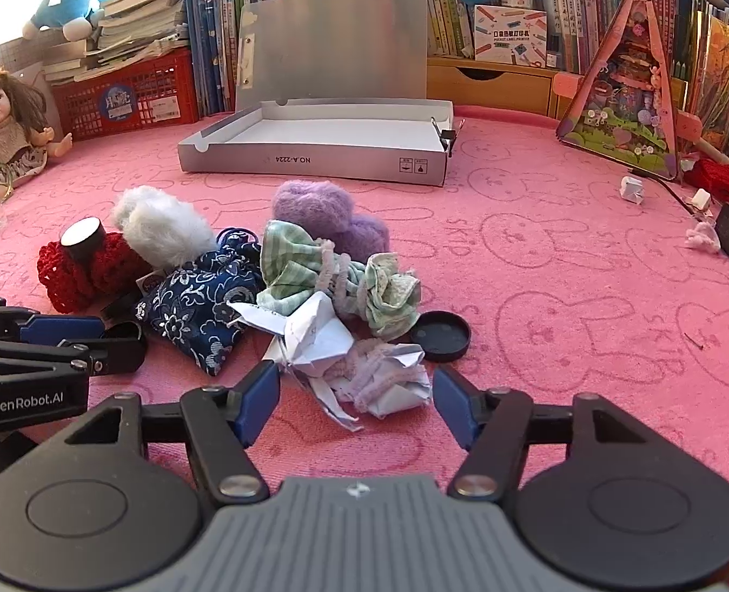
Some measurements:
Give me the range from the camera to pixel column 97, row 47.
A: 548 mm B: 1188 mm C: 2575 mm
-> A
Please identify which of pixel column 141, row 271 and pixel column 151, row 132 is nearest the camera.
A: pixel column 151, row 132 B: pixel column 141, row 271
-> B
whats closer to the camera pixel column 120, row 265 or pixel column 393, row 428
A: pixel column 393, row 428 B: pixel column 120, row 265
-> A
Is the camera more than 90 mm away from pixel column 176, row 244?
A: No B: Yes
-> B
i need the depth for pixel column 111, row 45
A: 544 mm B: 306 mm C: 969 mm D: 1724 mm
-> A
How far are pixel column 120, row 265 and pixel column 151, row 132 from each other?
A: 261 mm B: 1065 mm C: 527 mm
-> C
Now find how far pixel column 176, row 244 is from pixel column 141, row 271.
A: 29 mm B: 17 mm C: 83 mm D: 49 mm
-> D
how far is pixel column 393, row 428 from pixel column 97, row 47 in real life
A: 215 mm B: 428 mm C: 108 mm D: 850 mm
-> D
